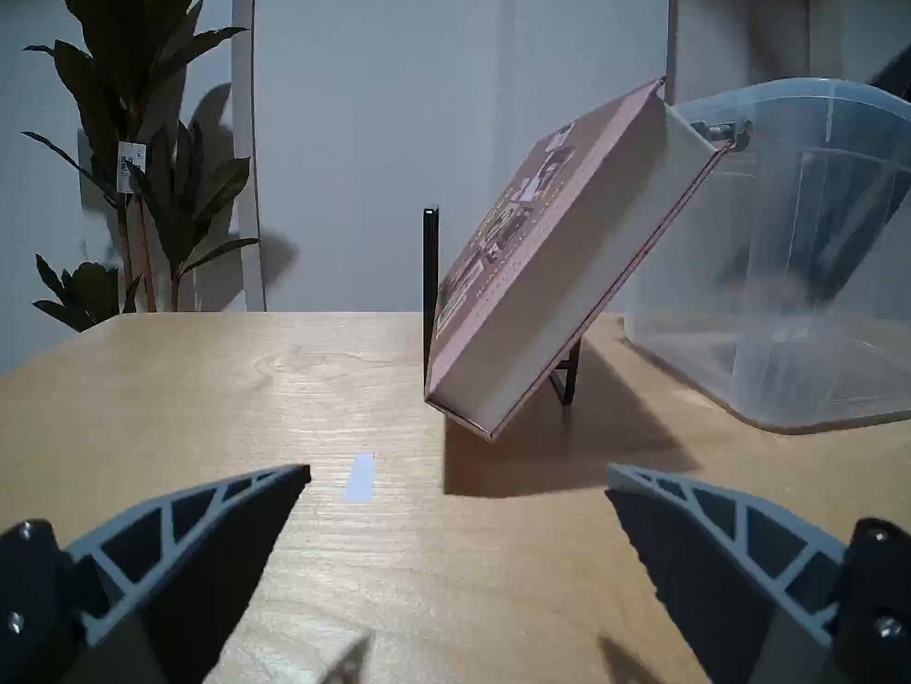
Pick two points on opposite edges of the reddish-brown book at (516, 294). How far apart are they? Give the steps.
Physical span: about 16.3 cm
Edge pixels: (431, 403), (665, 104)
Span in the image = sqrt((665 - 431)^2 + (403 - 104)^2) = 380 px
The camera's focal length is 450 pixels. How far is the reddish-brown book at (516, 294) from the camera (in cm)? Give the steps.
Depth = focal length * physical span / span in the image = 450 * 16.3 / 380 = 19.3 cm
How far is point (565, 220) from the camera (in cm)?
18.2
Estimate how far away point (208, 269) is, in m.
1.291
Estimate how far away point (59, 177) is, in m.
1.250
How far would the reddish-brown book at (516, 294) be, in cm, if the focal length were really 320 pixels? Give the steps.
Depth = focal length * physical span / span in the image = 320 * 16.3 / 380 = 13.7 cm
